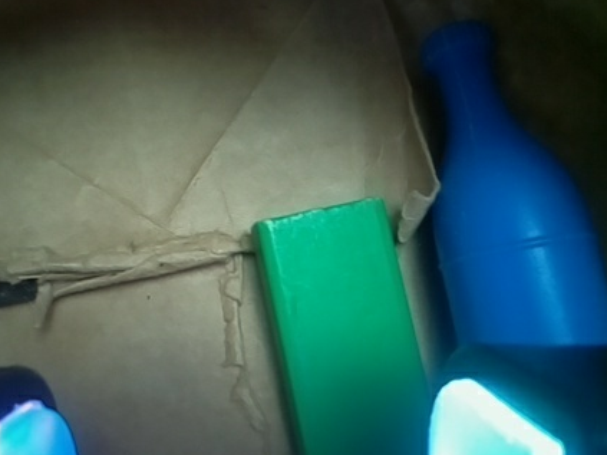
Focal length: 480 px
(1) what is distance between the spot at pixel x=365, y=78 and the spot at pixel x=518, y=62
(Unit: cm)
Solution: 3.8 cm
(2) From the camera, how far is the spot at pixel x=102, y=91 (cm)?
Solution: 12.8 cm
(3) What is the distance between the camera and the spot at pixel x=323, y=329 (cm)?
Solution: 10.5 cm
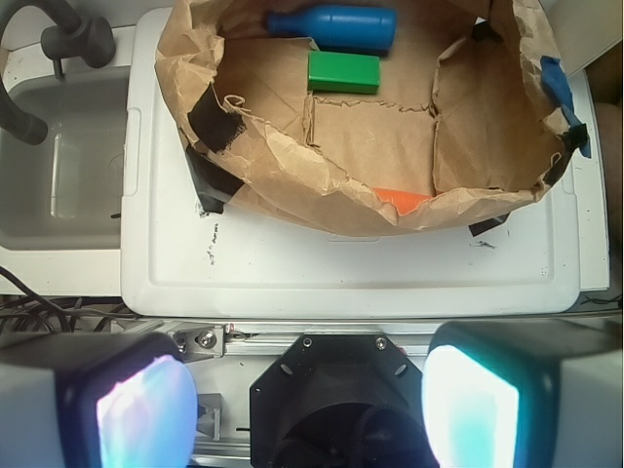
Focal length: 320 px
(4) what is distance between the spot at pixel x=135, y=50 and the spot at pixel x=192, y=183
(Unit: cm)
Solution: 15.6 cm
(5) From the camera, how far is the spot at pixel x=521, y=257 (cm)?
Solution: 28.1 cm
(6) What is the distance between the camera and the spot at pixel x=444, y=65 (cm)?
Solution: 28.6 cm
